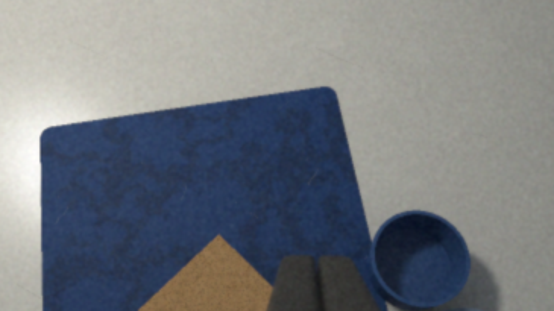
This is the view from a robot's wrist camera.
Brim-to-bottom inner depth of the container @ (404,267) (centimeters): 3.4
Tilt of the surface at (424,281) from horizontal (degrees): 0
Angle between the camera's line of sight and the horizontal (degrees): 66
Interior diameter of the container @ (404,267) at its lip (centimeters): 7.5
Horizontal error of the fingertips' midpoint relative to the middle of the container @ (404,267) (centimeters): 14.6
